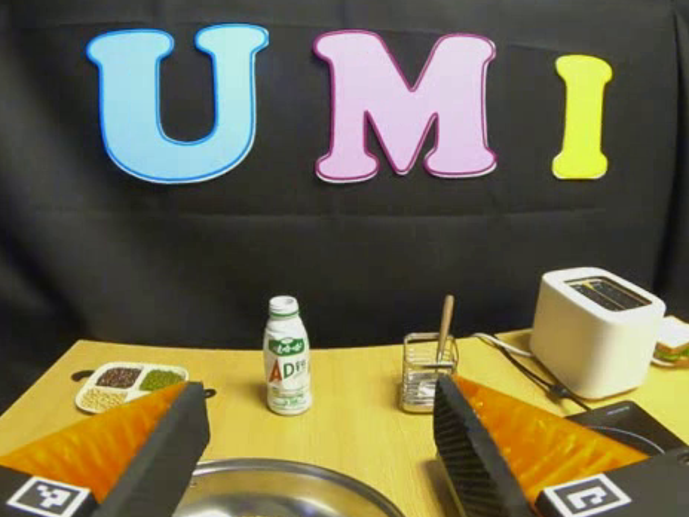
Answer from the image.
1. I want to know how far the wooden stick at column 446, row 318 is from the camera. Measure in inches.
27.7 in
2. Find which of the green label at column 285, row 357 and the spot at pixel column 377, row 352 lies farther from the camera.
the spot at pixel column 377, row 352
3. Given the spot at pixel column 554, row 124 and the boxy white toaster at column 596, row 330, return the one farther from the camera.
the spot at pixel column 554, row 124
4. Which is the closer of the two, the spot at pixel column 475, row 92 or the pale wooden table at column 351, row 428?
the pale wooden table at column 351, row 428
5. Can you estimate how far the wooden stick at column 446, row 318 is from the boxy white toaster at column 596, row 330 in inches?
8.8 in
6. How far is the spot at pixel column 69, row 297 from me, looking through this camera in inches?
31.6 in
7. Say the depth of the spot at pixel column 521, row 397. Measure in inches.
25.9 in
